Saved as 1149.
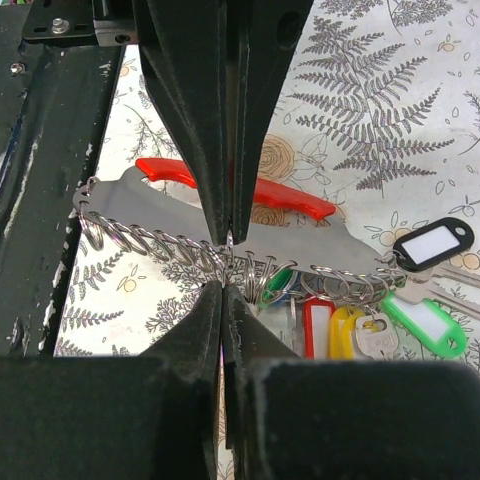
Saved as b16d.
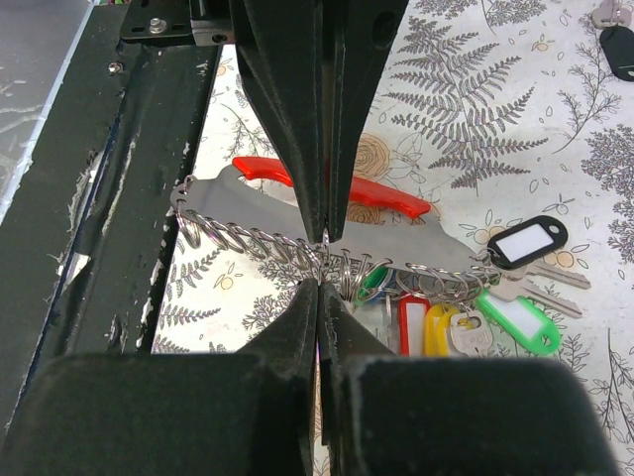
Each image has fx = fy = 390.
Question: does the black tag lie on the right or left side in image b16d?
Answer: right

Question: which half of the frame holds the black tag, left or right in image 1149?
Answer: right

